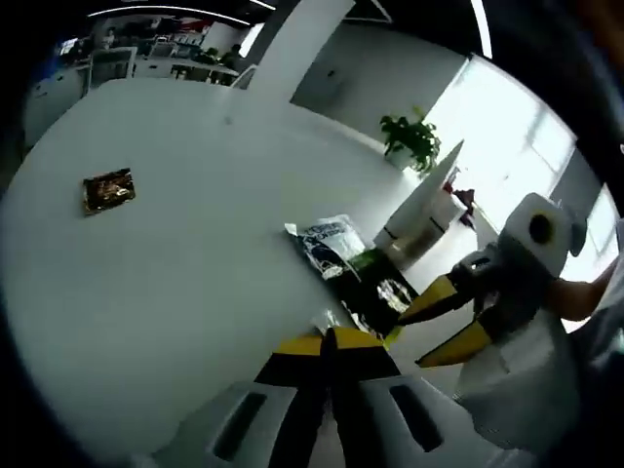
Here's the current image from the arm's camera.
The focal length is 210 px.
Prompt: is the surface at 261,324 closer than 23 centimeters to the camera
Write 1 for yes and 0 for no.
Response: 1

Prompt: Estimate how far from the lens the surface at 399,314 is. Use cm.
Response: 20.0 centimeters, roughly.

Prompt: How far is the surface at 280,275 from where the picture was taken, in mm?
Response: Roughly 170 millimeters from the viewpoint.

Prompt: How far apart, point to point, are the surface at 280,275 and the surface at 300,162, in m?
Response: Estimated: 0.262 meters.

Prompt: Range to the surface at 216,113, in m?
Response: Looks like 0.375 meters.

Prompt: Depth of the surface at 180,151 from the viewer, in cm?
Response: 21.8 centimeters.

